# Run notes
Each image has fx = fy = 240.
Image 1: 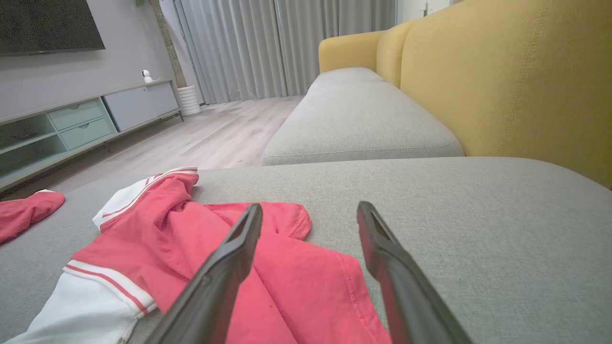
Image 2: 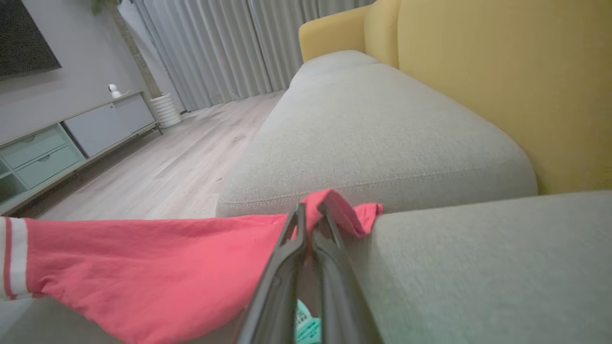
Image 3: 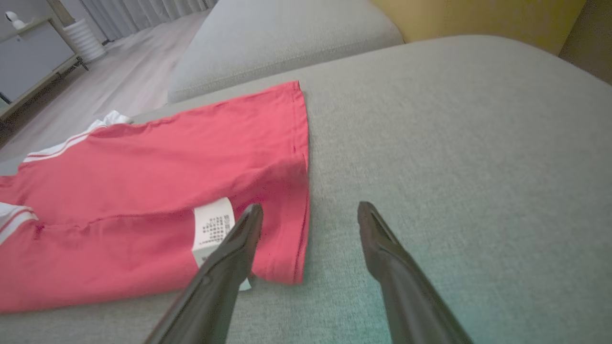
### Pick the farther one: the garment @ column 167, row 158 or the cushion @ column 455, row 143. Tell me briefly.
The garment sits farther back.

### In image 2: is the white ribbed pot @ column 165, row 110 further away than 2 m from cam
Yes.

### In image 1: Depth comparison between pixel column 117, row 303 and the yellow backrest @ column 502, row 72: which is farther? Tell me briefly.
It would be the yellow backrest @ column 502, row 72.

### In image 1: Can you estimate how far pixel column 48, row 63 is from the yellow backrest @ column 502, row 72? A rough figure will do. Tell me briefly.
Somewhere around 2.92 m.

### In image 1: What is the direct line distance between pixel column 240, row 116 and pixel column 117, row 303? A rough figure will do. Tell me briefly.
I get 2.84 m.

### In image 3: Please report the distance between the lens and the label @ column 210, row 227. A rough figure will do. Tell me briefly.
I'd say 0.15 m.

